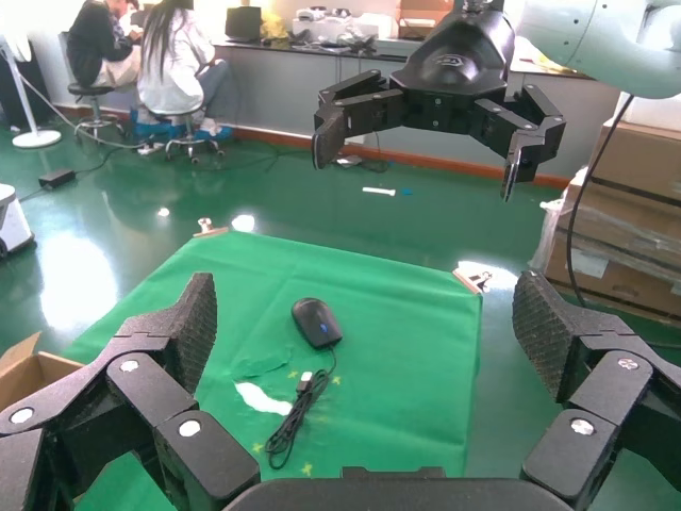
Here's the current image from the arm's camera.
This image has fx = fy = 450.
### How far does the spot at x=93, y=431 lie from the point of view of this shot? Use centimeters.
9.5

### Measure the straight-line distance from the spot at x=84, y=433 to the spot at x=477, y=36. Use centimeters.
35.5

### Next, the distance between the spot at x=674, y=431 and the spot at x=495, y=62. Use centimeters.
30.9

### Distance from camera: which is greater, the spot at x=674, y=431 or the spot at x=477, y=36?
spot at x=477, y=36

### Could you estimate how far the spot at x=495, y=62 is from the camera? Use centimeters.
34.5

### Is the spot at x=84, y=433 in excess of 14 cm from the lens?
no

